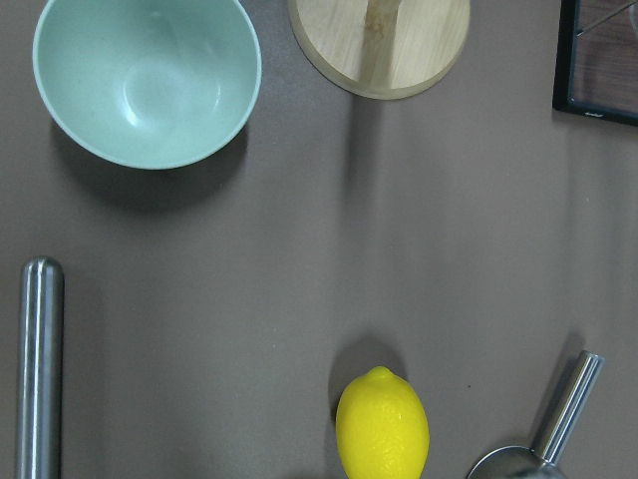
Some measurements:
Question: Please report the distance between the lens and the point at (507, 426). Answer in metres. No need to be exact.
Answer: 0.38 m, roughly.

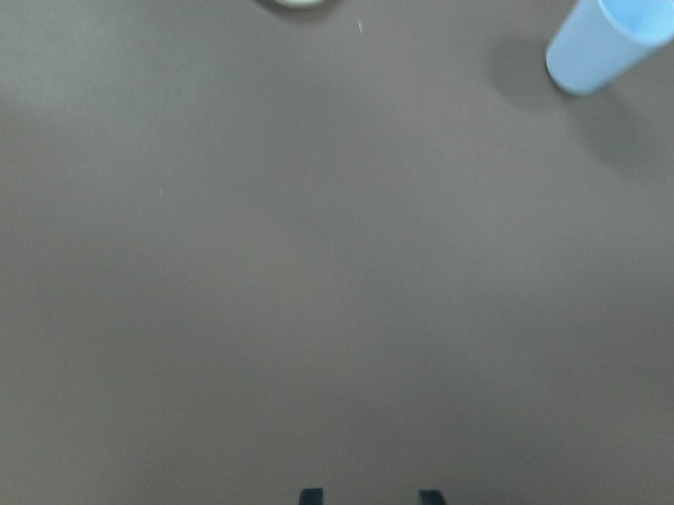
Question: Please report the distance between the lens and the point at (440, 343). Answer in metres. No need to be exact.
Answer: 0.36 m, roughly.

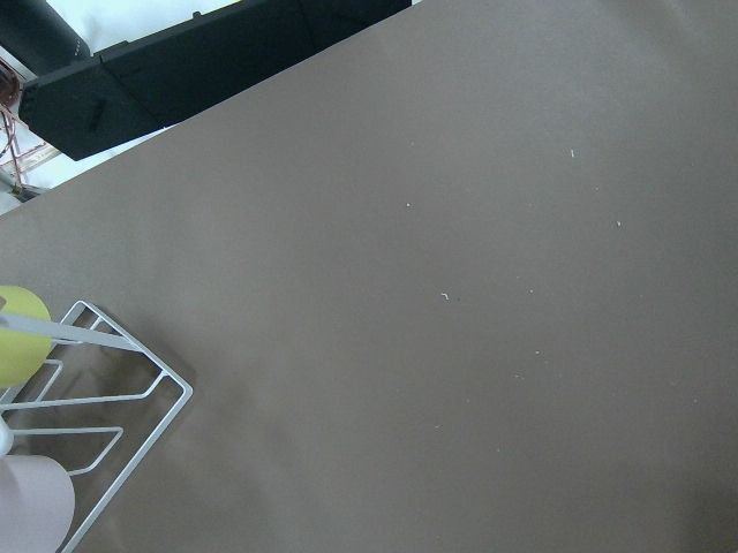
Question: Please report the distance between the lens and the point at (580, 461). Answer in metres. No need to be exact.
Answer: 0.41 m, roughly.

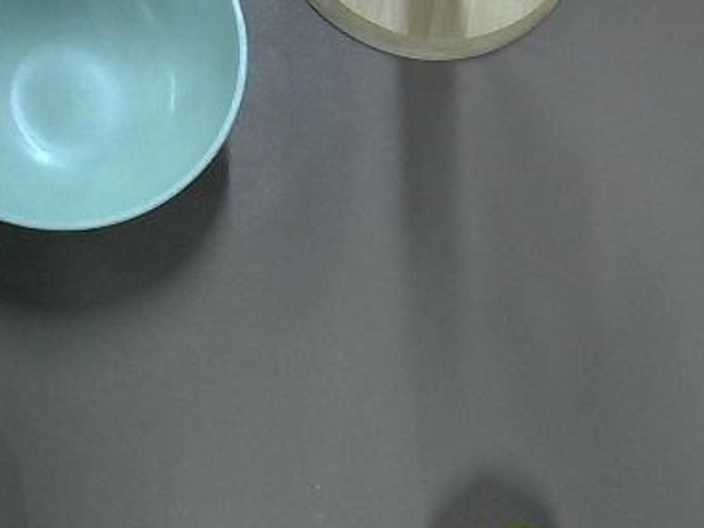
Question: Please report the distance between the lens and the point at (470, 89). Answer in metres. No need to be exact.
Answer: 0.40 m, roughly.

